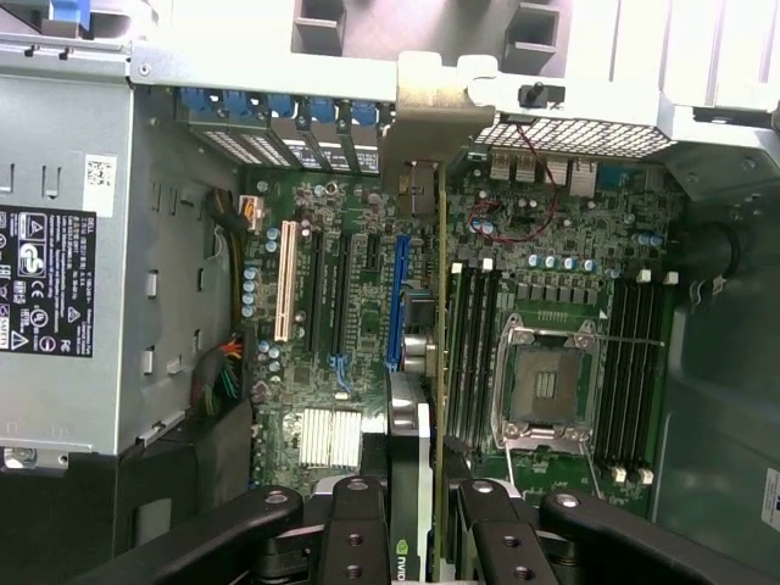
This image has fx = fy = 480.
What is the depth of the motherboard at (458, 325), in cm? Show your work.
Physical size ~ 31.5 cm
Endpoints: (242, 312), (666, 339)
Apparent size = sqrt((666 - 242)**2 + (339 - 312)**2) = 425 px
Distance from the camera = focal length * physical size / apparent size = 480 * 31.5 / 425 = 35.6 cm
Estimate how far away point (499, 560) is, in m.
0.08
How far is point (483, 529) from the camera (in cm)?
8.7
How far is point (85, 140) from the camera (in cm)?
20.5
